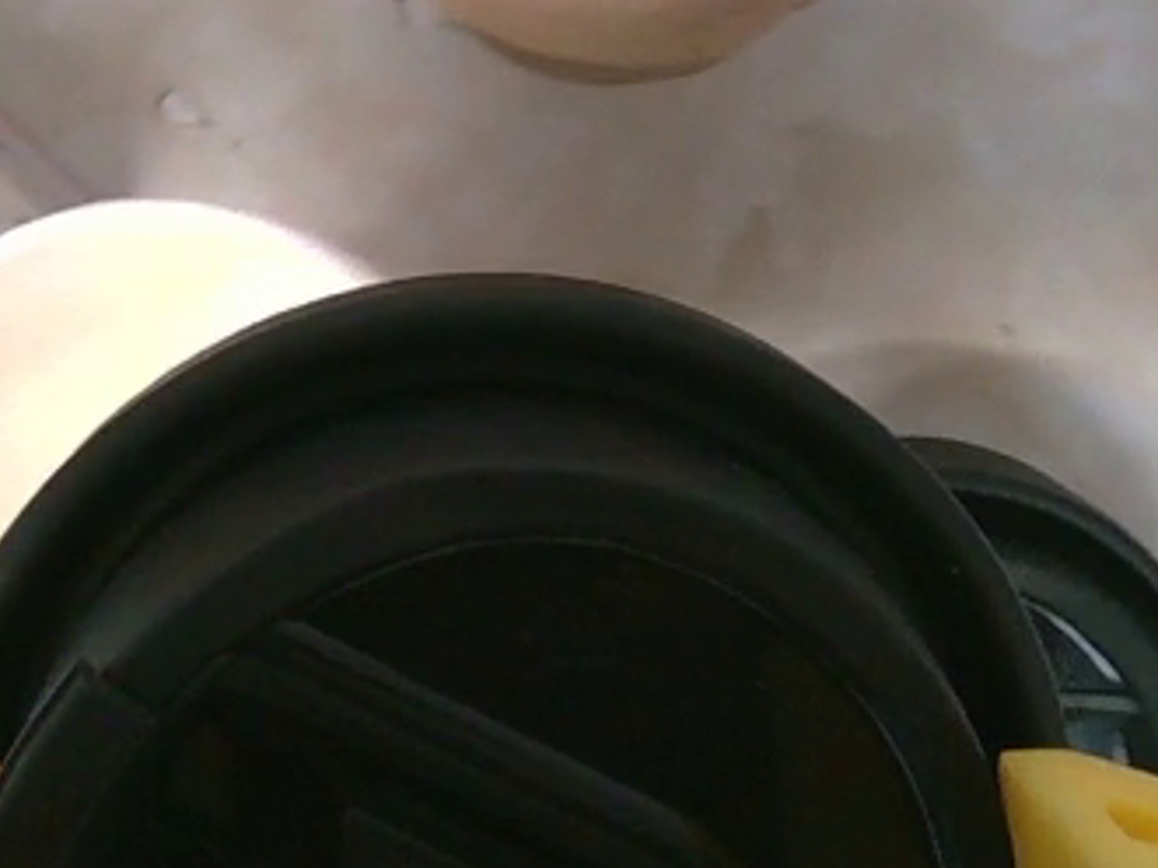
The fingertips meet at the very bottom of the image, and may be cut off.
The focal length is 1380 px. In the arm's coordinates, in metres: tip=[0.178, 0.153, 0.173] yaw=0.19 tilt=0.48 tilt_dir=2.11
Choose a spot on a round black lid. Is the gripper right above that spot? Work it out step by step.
Round black lid: pixel (484, 750)
Where the gripper would land: (499, 828)
Gap right in the picture ≈ 0.001 m
Gap up in the picture ≈ 0.008 m
Picture right, in the arm's axes = (cos(yaw), sin(yaw)) = (cos(0.19), sin(0.19)) = (0.982, 0.189)
Picture up, in the arm's axes = (-sin(yaw), cos(yaw)) = (-0.189, 0.982)
Move = gap right × picture right + gap up × picture up = 0.001 × (0.982, 0.189) + 0.008 × (-0.189, 0.982) = (-0.001, 0.008) m
New position = tip + move = (0.178, 0.153) + (-0.001, 0.008) = (0.177, 0.161) m
Distance to move = √((-0.001)² + 0.008²) = 0.008 m
Lined up (within 0.02 m)? 0.008 < 0.02, so yes
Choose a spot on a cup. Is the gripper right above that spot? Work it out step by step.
Cup: pixel (36, 383)
Where the gripper would land: (499, 828)
Gap right in the picture ≈ -0.071 m
Gap up in the picture ≈ 0.026 m
Picture right, in the arm's axes = (cos(yaw), sin(yaw)) = (cos(0.19), sin(0.19)) = (0.982, 0.189)
Picture up, in the arm's axes = (-sin(yaw), cos(yaw)) = (-0.189, 0.982)
Move = gap right × picture right + gap up × picture up = -0.071 × (0.982, 0.189) + 0.026 × (-0.189, 0.982) = (-0.075, 0.012) m
New position = tip + move = (0.178, 0.153) + (-0.075, 0.012) = (0.103, 0.165) m
Distance to move = √((-0.075)² + 0.012²) = 0.076 m
Lined up (within 0.02 m)? 0.076 ≥ 0.02, so no
